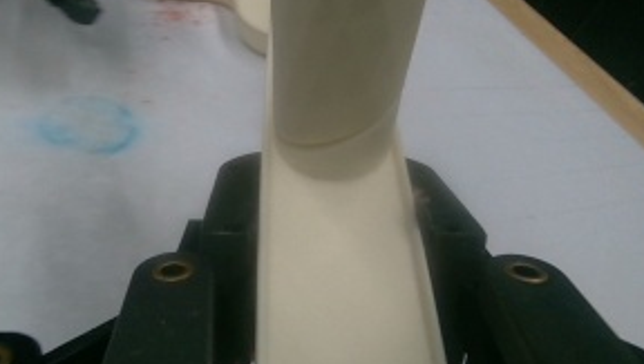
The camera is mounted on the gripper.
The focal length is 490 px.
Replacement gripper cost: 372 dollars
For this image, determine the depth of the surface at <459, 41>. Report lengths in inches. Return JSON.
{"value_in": 17.0}
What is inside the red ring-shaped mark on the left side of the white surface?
The ring-shaped mark on the left is blue, not red, and there is only more of the pale surface inside it.
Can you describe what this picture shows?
A cream-coloured object sits between the dark parts of a gripper, above a white surface with blue and reddish marks and a wooden edge at the right.
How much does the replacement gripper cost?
372 dollars
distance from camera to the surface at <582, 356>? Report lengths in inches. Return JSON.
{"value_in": 2.3}
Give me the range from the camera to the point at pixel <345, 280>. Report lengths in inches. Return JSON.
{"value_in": 3.2}
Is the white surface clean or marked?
Marked with coloured stains
